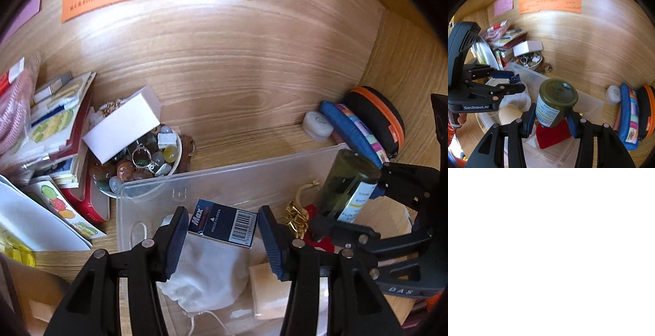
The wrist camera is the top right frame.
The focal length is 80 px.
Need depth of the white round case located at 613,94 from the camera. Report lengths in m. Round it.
0.19 m, roughly.
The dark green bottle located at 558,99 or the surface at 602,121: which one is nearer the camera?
The dark green bottle located at 558,99 is closer.
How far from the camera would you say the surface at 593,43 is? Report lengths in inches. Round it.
About 7 in.
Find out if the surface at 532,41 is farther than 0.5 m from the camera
No
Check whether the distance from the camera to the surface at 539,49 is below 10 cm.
No
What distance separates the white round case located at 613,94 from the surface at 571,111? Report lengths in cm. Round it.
approx 20 cm
